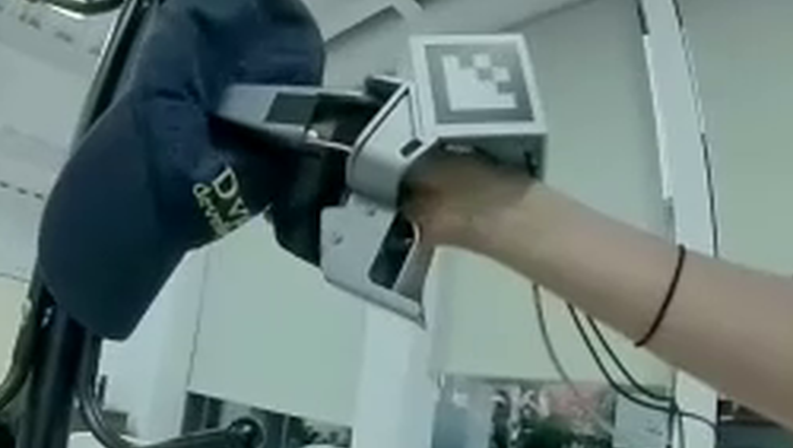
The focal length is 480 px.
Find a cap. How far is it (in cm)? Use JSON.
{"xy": [153, 182], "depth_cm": 25.7}
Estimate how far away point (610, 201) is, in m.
1.396
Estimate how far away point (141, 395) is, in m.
2.924
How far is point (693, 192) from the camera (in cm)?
108.9
